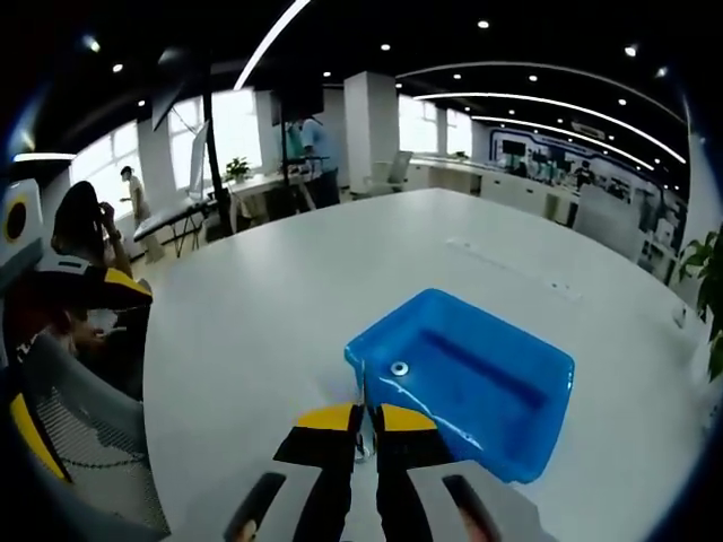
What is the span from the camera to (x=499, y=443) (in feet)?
0.46

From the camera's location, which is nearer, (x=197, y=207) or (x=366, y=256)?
(x=366, y=256)

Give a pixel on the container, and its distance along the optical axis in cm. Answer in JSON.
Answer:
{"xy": [463, 378], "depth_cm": 19.9}

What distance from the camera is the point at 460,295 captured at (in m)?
0.32

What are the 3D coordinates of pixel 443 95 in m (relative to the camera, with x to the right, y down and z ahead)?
(1.551, -3.789, 3.393)

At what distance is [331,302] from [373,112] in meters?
3.43

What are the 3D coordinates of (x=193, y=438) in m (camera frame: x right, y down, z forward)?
(-0.154, 0.136, 0.142)

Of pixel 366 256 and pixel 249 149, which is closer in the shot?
pixel 366 256

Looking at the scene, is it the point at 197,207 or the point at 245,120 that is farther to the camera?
the point at 245,120

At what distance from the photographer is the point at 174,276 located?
40.6 cm

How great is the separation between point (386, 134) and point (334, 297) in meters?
3.55

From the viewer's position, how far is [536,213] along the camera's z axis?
69.71 inches

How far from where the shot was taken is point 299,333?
0.27 metres

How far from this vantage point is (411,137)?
13.425ft

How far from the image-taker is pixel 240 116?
289.4 centimetres

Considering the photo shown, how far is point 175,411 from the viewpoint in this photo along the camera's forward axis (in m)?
0.16

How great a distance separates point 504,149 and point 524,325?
4.67 m

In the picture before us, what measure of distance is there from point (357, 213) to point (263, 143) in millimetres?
4021
